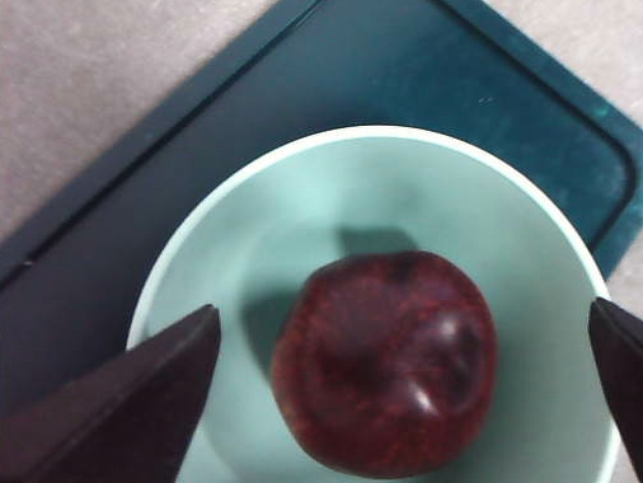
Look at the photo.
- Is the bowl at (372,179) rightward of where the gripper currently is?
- No
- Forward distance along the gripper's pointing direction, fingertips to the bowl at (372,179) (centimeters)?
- Something like 6.4 cm.
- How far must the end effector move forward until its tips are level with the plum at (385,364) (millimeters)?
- About 8 mm, forward only.
